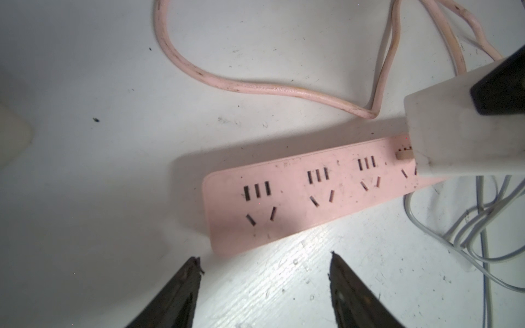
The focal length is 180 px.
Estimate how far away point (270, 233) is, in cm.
10.5
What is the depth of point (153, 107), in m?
0.118
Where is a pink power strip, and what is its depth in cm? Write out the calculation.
Location: (267, 201)
Endpoints: (308, 153), (330, 220)
Apparent size = √((330 − 308)² + (220 − 153)²) = 71 px
Physical size ≈ 4.3 cm
Depth = focal length × physical size ÷ apparent size = 180 × 4.3 ÷ 71 = 10.9 cm
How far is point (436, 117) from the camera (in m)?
0.110
